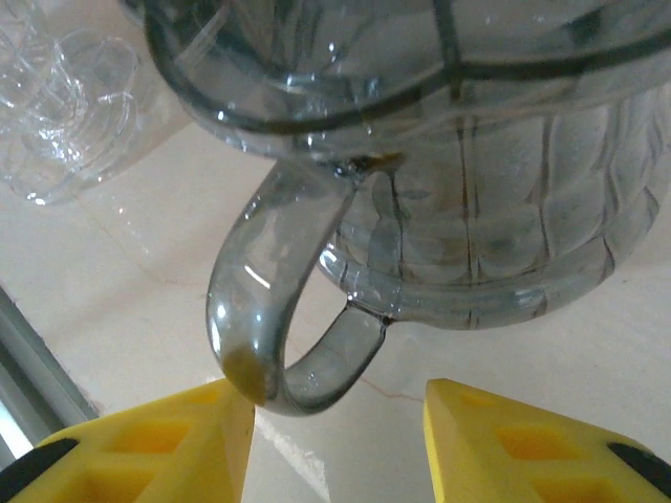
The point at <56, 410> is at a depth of 0.168 meters.
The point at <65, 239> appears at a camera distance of 0.194 meters.
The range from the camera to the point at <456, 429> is 0.071 meters.
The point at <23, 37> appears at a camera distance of 0.256 meters.
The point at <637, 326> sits 0.113 meters from the camera.
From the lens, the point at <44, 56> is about 0.243 meters away.
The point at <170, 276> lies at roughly 0.168 meters from the camera.
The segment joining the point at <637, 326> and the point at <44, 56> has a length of 0.318 meters.
